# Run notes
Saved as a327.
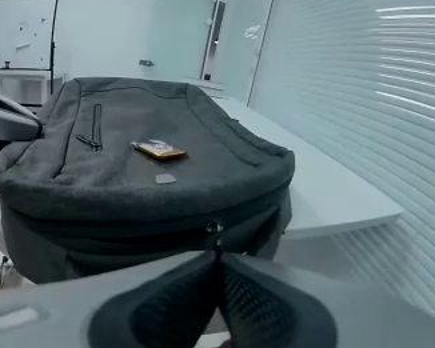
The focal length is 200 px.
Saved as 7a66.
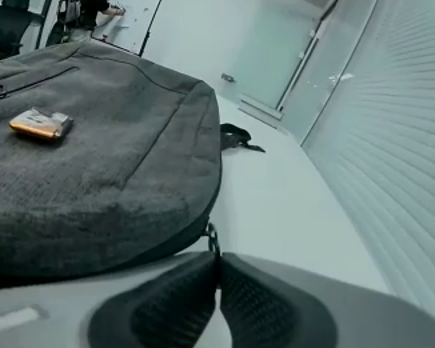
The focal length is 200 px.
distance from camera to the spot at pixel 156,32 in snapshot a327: 2.355 m.
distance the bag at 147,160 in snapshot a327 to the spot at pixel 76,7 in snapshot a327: 3.394 m.
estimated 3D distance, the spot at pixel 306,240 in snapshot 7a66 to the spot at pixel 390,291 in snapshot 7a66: 0.157 m.
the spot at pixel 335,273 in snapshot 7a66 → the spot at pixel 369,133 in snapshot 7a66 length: 0.407 m.
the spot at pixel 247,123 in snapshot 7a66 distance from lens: 0.751 m.
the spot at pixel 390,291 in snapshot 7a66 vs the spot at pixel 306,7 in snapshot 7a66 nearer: The spot at pixel 390,291 in snapshot 7a66.
